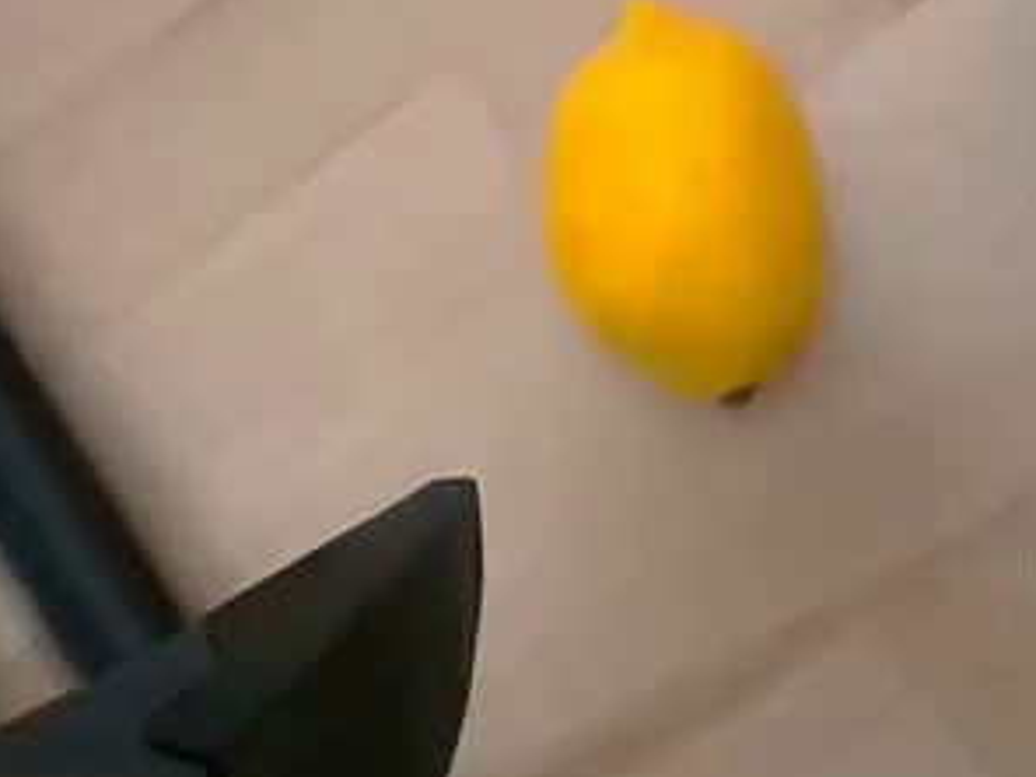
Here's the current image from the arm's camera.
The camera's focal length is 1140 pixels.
Input: Before I pick it up, is the yellow lemon wider than 6.7 centimetres? Yes or no?
Output: no
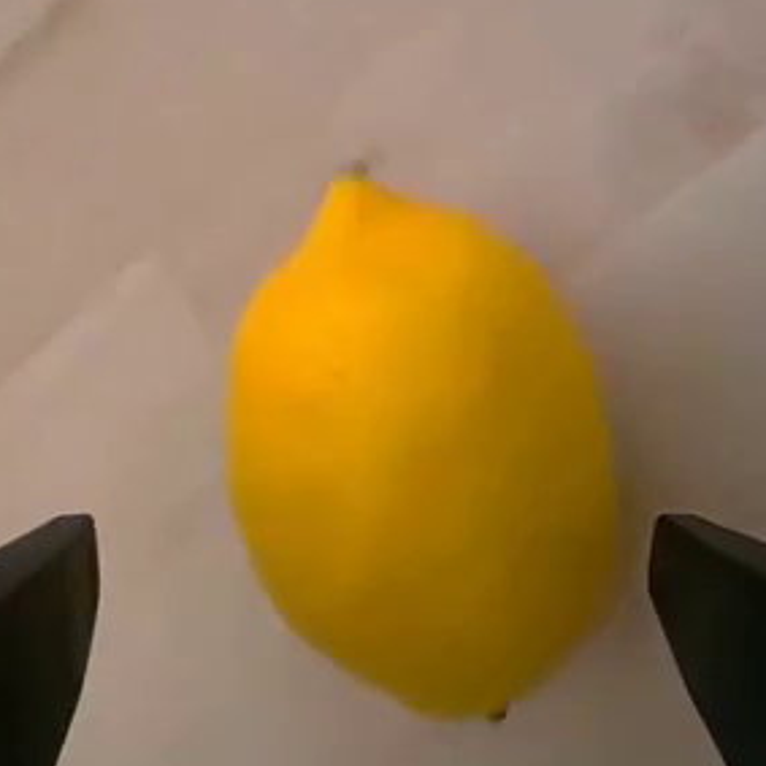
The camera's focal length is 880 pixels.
Input: Before I pick it up, is the lemon wider than 10 centimetres? Yes or no?
Output: no
